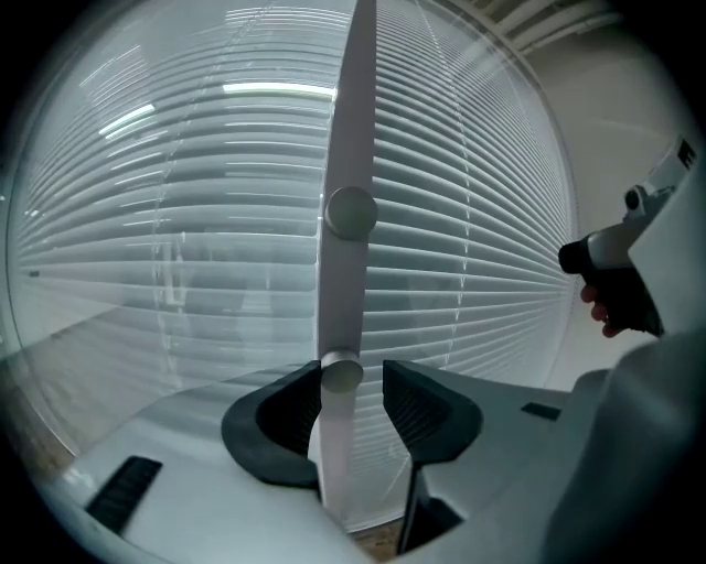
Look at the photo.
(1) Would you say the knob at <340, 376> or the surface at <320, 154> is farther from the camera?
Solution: surface at <320, 154>
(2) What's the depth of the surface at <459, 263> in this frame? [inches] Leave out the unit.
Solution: 8
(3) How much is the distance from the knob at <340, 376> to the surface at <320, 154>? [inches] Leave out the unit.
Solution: 7
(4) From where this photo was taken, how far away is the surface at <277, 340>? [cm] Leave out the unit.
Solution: 14
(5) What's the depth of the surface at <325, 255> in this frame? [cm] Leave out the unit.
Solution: 10
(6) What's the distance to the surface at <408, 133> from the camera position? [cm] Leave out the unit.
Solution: 15
